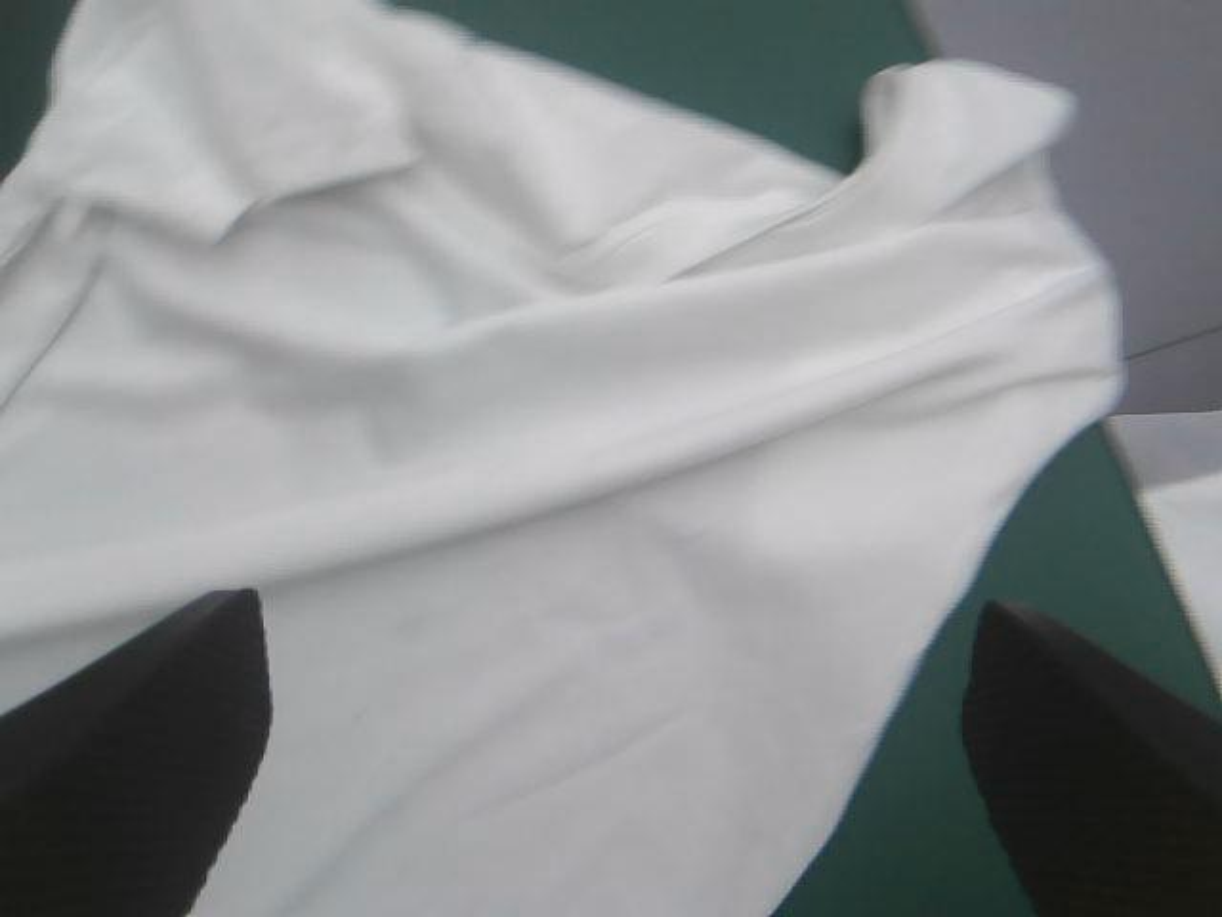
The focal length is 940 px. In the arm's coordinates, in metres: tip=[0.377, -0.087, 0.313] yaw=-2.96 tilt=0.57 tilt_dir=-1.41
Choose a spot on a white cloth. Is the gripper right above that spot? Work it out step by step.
White cloth: at (575, 478)
Going straight down, the gripper lands at: (598, 627)
Error right in the image: about -0.010 m
Error up in the image: about 0.054 m
Image right, in the arm's axes = (cos(yaw), sin(yaw)) = (cos(-2.96), sin(-2.96)) = (-0.984, -0.181)
Image up, in the arm's axes = (-sin(yaw), cos(yaw)) = (0.181, -0.984)
Move = error right * image right + error up * image up = -0.010 * (-0.984, -0.181) + 0.054 * (0.181, -0.984) = (0.020, -0.051) m
Goal = tip + move = (0.377, -0.087) + (0.020, -0.051) = (0.397, -0.138) m
Distance to move = sqrt(0.020^2 + (-0.051)^2) = 0.055 m
Lined up (within 0.02 m)? 0.055 >= 0.02, so no
